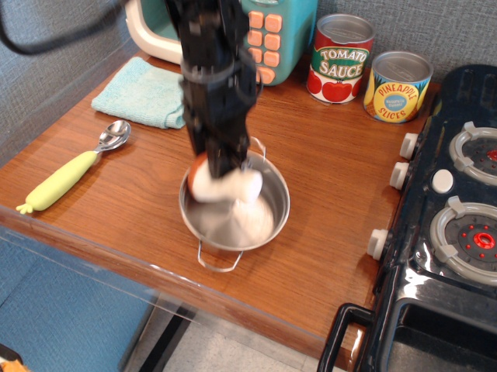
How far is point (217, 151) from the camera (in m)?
0.381
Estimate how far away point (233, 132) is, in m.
0.366
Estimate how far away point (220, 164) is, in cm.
39.4
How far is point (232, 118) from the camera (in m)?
0.377
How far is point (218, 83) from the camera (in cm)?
35.1
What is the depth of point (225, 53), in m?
0.339
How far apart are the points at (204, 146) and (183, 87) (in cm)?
6.0
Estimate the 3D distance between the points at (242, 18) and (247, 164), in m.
0.111
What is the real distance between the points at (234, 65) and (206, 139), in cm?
9.6
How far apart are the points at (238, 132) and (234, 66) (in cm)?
5.0
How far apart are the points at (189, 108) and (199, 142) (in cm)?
3.5
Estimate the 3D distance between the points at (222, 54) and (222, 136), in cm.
6.9
